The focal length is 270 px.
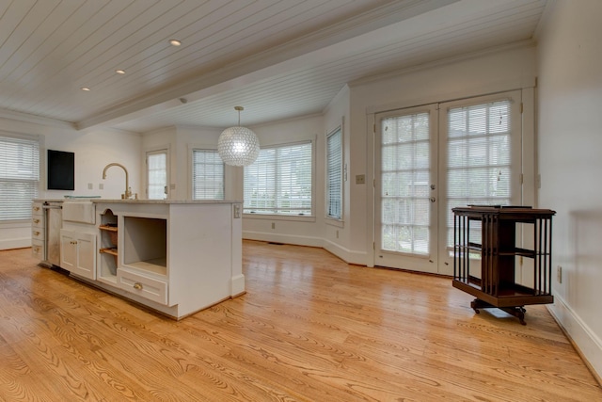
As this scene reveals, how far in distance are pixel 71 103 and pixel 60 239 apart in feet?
8.26

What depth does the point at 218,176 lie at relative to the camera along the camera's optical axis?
6.03 metres

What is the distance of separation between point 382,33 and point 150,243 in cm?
284

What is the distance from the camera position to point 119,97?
415 centimetres

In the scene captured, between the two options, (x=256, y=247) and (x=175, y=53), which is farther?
(x=256, y=247)

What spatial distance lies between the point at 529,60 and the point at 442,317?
270 cm

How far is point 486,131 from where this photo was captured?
2922mm

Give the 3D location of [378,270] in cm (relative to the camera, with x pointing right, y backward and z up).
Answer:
(100, -345, -90)

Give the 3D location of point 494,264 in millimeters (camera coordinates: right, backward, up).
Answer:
(1486, -2049, -485)

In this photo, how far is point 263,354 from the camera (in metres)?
1.60

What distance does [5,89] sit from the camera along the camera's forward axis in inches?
149

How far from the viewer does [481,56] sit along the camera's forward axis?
2.91m

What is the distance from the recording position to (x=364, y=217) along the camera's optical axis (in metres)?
3.65

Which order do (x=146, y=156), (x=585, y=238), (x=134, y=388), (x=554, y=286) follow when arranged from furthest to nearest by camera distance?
(x=146, y=156)
(x=554, y=286)
(x=585, y=238)
(x=134, y=388)

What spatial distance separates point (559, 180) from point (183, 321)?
3.10 meters

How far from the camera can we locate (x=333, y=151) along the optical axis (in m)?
4.55

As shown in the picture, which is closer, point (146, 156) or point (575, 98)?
point (575, 98)

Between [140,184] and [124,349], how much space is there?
5.69 m

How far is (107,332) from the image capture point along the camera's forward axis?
1838mm

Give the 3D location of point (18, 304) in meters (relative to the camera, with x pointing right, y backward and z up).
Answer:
(-2.42, -2.28, -0.89)

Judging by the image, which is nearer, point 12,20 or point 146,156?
point 12,20

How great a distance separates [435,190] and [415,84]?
132 centimetres

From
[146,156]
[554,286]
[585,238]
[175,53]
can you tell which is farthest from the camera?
[146,156]
